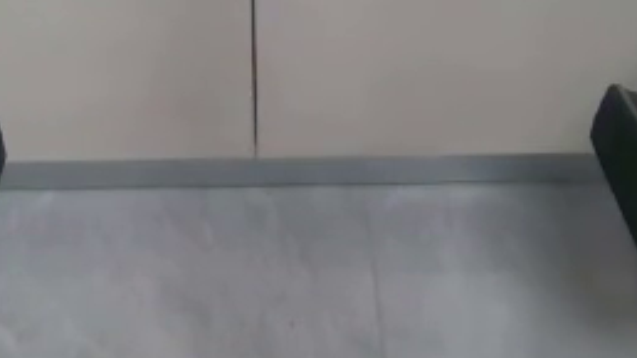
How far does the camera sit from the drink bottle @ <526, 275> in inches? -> Not in frame
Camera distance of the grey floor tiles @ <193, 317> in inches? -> ~35.0 inches
